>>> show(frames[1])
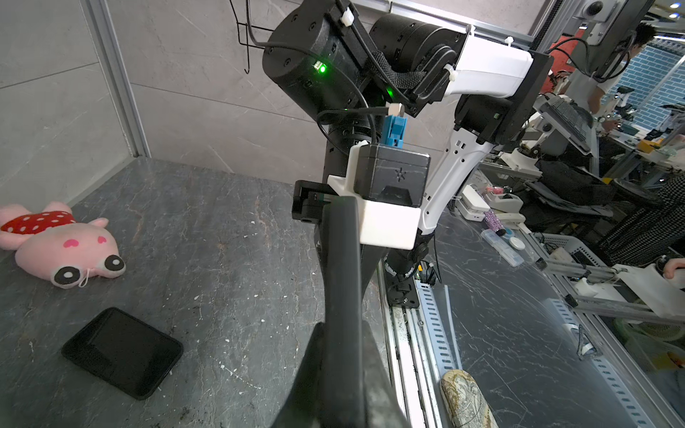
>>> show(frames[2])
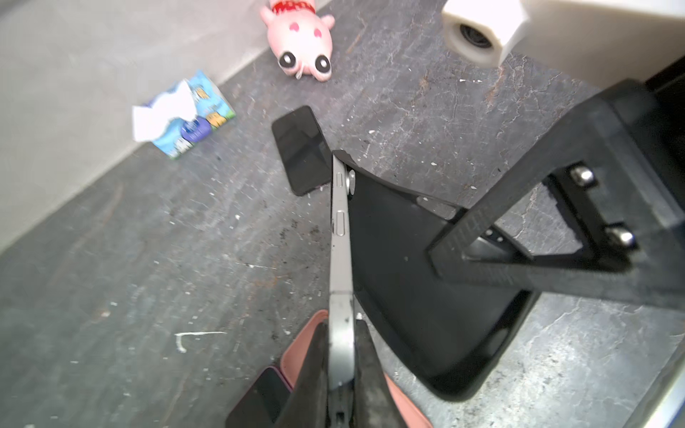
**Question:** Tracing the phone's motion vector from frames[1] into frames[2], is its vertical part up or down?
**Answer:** up

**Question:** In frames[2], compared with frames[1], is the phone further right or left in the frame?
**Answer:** right

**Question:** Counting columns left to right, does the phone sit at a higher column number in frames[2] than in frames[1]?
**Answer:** yes

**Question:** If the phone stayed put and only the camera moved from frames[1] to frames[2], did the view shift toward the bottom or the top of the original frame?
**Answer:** the bottom

